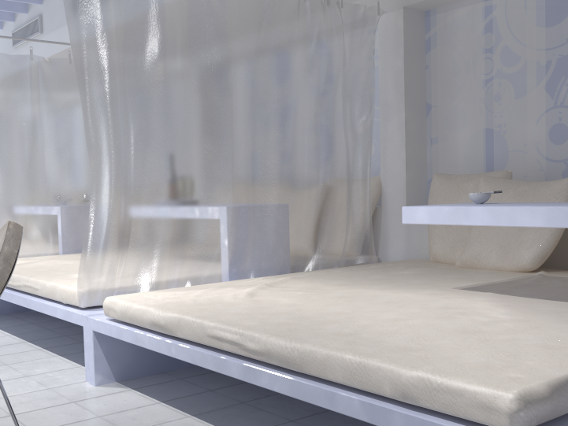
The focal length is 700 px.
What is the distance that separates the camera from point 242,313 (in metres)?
2.41

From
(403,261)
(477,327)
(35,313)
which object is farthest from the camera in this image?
(35,313)

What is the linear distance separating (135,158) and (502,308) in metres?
1.72

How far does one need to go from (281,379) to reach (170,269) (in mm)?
1389

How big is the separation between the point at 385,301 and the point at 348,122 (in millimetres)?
1743

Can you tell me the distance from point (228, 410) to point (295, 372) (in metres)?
0.72

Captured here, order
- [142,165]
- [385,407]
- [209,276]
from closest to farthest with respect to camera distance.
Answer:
[385,407]
[142,165]
[209,276]

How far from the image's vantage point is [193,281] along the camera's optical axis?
3.37 meters

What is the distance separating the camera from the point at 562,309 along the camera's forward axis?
235 cm

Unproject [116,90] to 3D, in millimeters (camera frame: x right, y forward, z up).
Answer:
(-737, 3056, 536)

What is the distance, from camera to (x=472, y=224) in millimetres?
2426

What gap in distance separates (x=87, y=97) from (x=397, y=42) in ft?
6.57

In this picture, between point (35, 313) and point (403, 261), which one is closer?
point (403, 261)

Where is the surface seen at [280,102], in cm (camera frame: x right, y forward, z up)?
(-2, 368, 58)

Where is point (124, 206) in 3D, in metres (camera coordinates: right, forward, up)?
(-0.72, 3.12, 0.03)

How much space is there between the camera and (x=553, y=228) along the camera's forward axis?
3.29 meters

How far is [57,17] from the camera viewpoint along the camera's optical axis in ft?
18.6

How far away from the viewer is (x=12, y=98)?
4.98 meters

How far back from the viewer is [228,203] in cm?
344

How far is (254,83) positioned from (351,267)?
3.61 feet

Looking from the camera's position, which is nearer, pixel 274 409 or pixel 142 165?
pixel 274 409

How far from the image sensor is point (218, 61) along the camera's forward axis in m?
3.40

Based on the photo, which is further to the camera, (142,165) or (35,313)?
(35,313)
